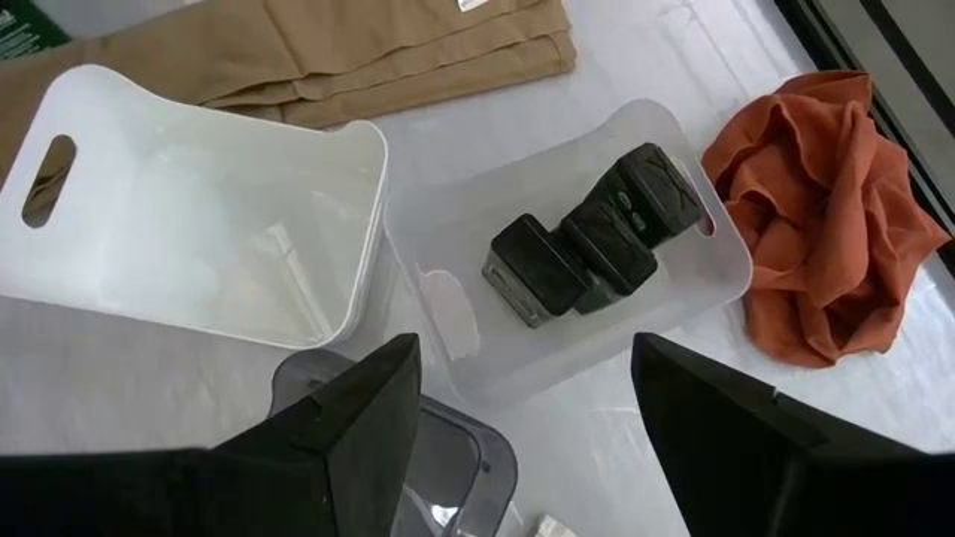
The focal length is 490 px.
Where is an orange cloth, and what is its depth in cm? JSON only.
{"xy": [813, 209], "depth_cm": 35.0}
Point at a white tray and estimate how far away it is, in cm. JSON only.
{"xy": [196, 209], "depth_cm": 34.4}
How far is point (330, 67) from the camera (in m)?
0.374
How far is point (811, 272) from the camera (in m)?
0.333
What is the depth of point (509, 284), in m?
0.301
